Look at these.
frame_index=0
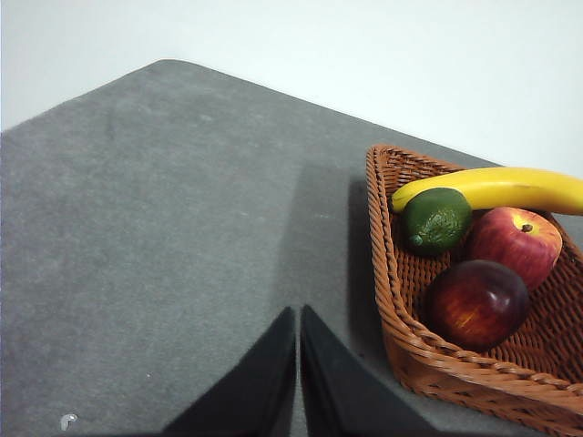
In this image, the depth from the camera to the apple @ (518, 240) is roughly 324 mm.
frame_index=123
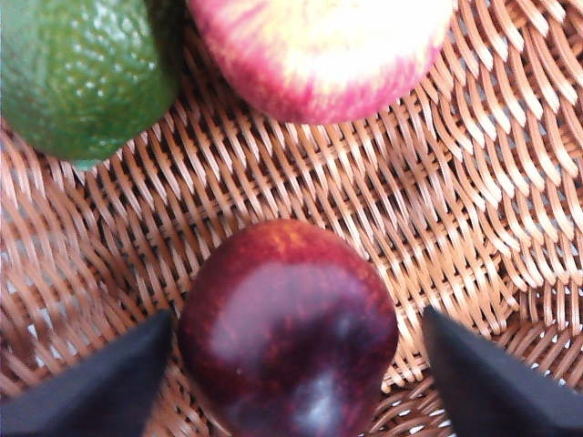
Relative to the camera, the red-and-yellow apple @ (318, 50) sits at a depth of 91 mm.
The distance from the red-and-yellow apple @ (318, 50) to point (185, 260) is 94 mm.
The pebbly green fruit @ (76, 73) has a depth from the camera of 102 mm.
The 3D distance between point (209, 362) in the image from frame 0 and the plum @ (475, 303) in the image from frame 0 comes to 168 mm.
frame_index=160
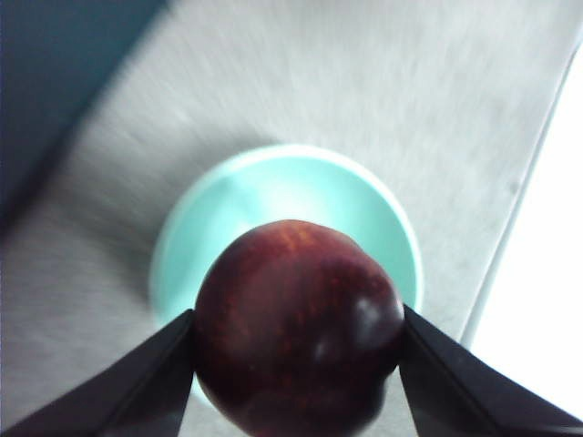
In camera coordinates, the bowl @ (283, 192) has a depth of 225 mm.
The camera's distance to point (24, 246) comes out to 206 mm.
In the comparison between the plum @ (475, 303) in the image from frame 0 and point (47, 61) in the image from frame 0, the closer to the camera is the plum @ (475, 303) in the image from frame 0.
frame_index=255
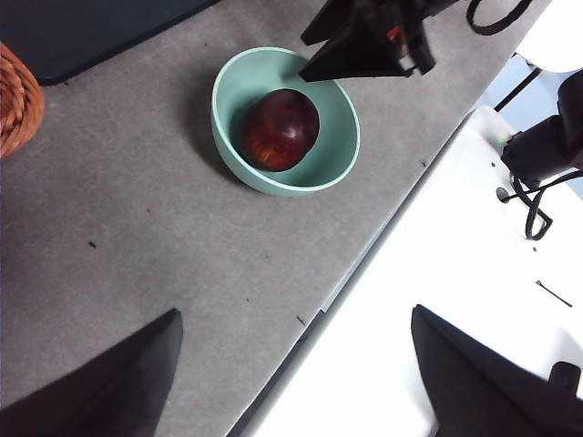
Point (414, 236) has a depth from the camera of 401 mm.
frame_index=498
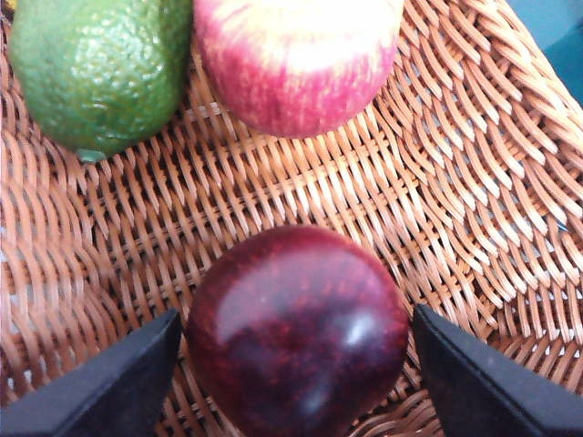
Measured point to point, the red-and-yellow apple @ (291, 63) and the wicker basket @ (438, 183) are 85 mm apart.
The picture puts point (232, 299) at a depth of 103 mm.
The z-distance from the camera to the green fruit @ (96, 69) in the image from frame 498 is 126 mm.
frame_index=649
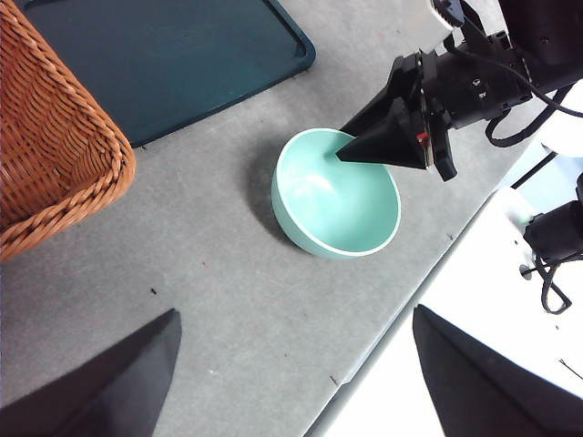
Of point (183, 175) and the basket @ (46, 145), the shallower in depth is the basket @ (46, 145).
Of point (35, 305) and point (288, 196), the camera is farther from point (288, 196).
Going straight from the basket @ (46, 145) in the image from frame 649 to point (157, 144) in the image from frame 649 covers 83 mm.
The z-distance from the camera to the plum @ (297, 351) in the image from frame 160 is 96 mm.
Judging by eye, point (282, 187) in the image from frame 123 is 156 mm from the camera.
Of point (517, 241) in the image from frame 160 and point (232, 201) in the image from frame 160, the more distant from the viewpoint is point (517, 241) in the image from frame 160.
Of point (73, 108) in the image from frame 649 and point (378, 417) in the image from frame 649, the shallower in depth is point (73, 108) in the image from frame 649.
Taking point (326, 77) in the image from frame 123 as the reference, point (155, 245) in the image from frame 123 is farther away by 58 mm.
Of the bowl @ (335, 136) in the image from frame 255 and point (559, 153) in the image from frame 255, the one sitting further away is point (559, 153) in the image from frame 255.
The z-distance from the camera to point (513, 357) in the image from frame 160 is 270 mm.
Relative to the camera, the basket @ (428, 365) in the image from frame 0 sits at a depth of 213 mm.
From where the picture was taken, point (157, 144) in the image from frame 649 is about 352 mm away.
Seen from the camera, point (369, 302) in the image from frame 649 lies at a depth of 383 mm.
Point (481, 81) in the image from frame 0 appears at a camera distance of 643 mm.
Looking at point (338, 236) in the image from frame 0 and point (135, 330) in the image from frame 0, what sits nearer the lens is point (135, 330) in the image from frame 0.
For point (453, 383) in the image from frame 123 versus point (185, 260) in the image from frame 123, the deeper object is point (185, 260) in the image from frame 123.
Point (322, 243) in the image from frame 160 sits 111 mm from the camera.
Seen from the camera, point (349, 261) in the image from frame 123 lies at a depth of 105 mm.
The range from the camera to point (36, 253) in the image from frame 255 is 261 mm.
